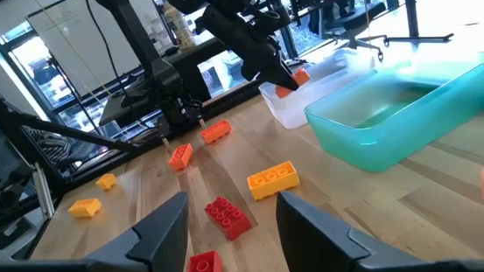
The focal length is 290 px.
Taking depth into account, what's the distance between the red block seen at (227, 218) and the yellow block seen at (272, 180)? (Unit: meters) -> ~0.077 meters
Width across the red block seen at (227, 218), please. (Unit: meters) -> About 0.034 meters.
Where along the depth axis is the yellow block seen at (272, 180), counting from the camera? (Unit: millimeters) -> Maybe 372 millimeters.
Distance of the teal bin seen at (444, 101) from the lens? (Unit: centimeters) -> 31.4 centimeters from the camera.
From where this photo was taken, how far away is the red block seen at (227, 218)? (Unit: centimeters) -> Looks like 35.2 centimeters.
